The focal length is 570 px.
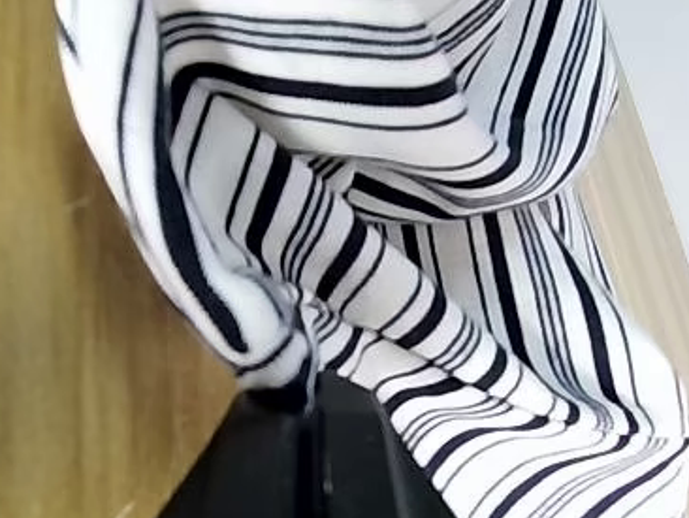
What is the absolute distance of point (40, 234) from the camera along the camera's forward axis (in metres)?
0.108

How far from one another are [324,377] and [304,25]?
0.186 feet

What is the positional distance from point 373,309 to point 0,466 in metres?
0.085

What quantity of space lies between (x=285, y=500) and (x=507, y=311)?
0.430 ft

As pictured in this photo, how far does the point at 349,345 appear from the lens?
13.4cm

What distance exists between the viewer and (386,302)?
0.450 feet

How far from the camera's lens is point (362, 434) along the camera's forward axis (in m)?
0.071

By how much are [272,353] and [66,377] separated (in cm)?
5.0

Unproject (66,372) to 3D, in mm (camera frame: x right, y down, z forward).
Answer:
(-53, 21, 102)

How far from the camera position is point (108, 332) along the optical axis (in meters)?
0.111

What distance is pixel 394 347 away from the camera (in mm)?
144

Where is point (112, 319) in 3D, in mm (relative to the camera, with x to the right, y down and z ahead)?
(-48, 12, 113)

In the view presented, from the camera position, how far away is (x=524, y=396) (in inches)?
6.62

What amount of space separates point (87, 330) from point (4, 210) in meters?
0.028

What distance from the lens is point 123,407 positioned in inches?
4.25

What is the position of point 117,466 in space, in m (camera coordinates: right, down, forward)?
(-0.044, 0.040, 0.103)

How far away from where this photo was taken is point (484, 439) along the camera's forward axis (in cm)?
15.8

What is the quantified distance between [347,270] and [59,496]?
75 mm
